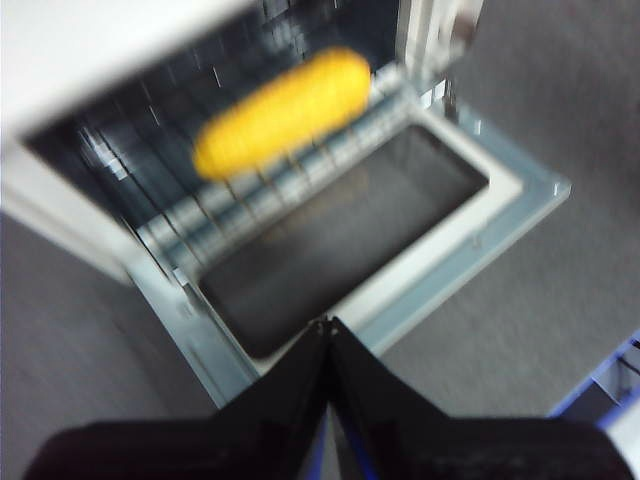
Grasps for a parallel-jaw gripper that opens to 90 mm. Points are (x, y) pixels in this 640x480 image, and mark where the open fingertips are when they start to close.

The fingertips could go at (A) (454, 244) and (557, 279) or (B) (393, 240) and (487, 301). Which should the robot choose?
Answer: B

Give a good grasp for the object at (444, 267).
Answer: [[432, 219], [525, 258]]

